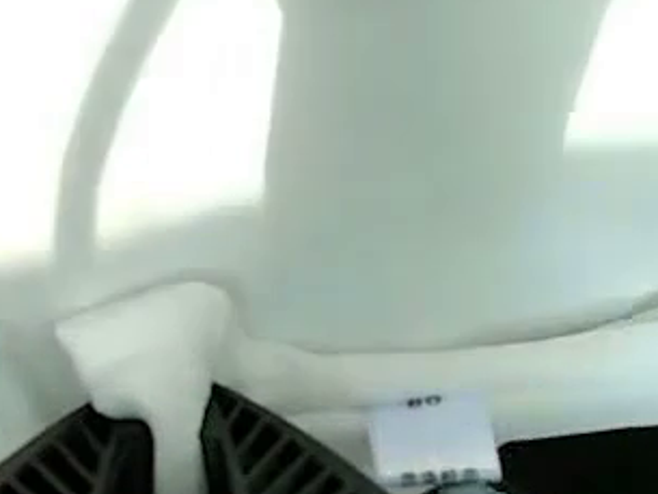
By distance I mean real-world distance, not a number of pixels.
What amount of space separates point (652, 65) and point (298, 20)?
53 mm

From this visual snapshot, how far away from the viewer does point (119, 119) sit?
0.13m

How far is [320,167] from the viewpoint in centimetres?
13.8

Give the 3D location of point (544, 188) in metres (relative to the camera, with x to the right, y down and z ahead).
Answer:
(0.032, -0.009, 0.150)

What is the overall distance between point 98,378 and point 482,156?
0.206 feet

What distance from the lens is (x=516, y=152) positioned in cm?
14.5

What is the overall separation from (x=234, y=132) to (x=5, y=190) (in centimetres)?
3.2

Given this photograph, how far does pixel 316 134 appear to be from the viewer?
13.5 centimetres

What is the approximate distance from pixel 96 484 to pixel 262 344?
0.163ft

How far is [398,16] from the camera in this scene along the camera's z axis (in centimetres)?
12.8

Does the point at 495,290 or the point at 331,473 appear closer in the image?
the point at 331,473

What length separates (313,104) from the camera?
0.434 ft

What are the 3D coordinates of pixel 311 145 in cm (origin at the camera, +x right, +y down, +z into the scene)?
(-0.2, -1.4, 13.6)

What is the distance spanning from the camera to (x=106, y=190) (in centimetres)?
13.3

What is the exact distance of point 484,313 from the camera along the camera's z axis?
0.16m

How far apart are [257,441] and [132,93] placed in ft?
0.15

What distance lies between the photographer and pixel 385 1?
0.413ft

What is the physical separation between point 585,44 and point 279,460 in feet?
0.23

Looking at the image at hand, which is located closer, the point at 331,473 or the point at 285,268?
the point at 331,473

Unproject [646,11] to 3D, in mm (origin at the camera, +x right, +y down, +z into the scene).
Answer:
(43, -32, 137)
